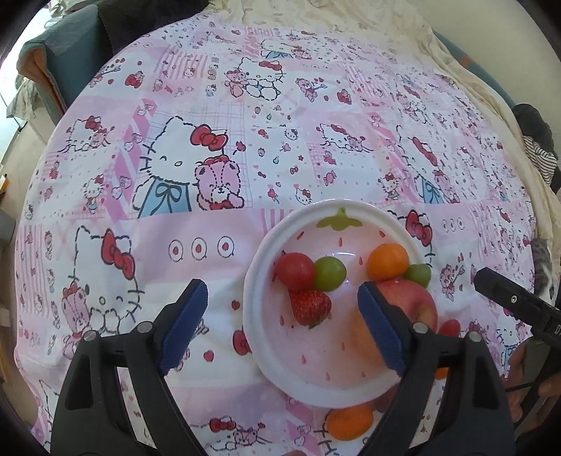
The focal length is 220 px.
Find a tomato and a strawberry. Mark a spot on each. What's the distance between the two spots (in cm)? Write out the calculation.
Tomato: pixel (295, 269), depth ≈ 16.8 cm
Strawberry: pixel (310, 304), depth ≈ 16.2 cm
Offset in the image plane ≈ 3.0 cm
Depth offset = 16.8 - 16.2 = 0.6 cm
Distance = sqrt(offset in the image plane^2 + depth offset^2) = sqrt(3.0^2 + 0.6^2) = 3.1 cm
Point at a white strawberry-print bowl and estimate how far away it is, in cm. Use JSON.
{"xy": [316, 364], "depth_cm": 16.5}
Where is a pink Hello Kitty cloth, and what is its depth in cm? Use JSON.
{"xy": [213, 128], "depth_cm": 22.1}
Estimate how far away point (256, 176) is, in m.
0.206
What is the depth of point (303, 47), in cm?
36.8
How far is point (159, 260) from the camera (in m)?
0.164
